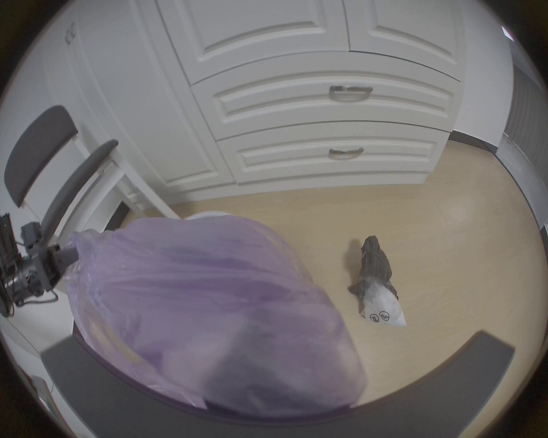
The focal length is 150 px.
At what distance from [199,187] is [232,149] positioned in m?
0.252

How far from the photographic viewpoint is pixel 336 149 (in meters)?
0.411

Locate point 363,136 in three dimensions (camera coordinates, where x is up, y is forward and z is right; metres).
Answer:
(0.245, 0.360, 0.265)

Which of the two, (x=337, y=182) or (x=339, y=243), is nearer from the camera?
(x=339, y=243)

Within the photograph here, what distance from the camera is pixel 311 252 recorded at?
42.3 centimetres

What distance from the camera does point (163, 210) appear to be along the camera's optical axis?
0.385m

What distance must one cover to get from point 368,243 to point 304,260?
0.582 feet

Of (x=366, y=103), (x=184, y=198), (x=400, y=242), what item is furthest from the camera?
(x=184, y=198)

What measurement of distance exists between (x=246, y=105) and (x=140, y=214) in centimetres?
70.2

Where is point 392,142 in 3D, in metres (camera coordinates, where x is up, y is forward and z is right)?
(0.242, 0.354, 0.370)

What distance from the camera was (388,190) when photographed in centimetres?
48.9

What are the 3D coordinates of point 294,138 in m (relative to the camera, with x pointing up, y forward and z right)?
(0.238, 0.397, 0.061)

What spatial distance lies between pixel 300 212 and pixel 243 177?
248 millimetres

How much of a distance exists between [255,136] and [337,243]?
0.402m

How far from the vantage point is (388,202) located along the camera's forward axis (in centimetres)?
45.8

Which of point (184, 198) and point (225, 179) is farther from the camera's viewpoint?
point (184, 198)

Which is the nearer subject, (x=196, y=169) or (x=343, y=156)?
(x=343, y=156)

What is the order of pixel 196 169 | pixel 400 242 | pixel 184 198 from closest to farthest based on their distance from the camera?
pixel 400 242 < pixel 196 169 < pixel 184 198

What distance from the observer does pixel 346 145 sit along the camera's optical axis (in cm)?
39.3

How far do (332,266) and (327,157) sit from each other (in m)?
0.334

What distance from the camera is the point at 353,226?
44.1 centimetres

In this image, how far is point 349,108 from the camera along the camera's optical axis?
302 millimetres

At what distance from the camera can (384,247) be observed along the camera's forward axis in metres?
0.377
